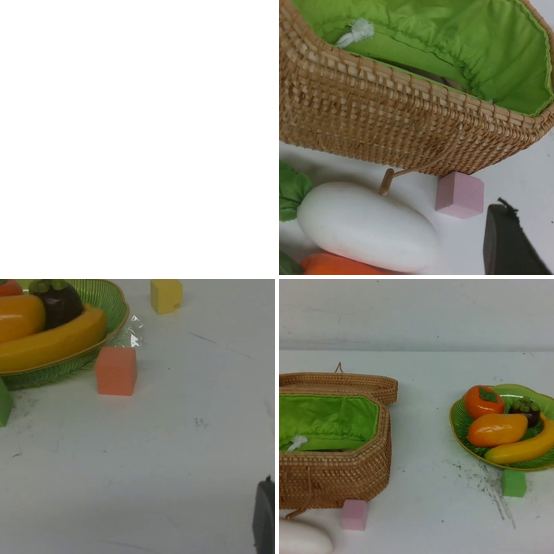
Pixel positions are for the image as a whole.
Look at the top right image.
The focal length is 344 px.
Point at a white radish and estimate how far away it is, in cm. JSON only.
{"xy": [367, 225], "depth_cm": 27.0}
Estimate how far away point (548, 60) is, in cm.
33.2
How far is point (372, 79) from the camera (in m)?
0.232
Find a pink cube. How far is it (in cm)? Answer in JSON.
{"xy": [460, 194], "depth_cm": 34.2}
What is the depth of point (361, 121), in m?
0.272
